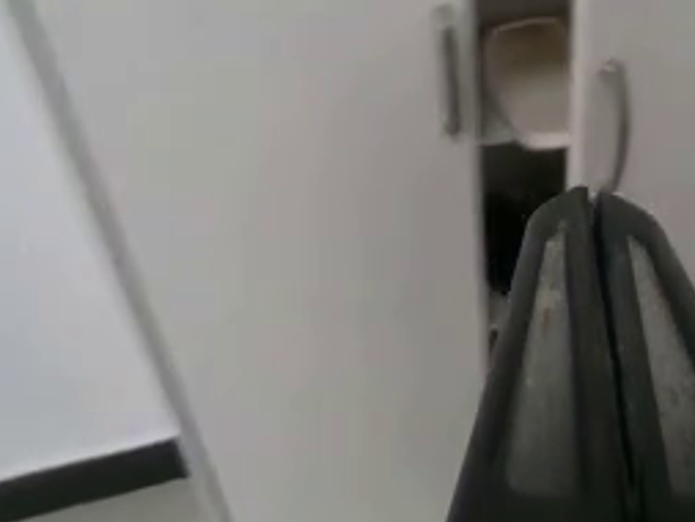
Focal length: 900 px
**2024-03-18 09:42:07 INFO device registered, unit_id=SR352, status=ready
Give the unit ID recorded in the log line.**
SR352

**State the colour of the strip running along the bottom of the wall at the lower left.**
The strip is black.

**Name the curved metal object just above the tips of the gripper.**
It is a door handle.

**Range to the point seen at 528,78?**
Roughly 64.5 cm.

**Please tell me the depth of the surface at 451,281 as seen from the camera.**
Estimated at 61.7 cm.

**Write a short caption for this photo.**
A gripper reaches toward the handle of a slightly open white cabinet.

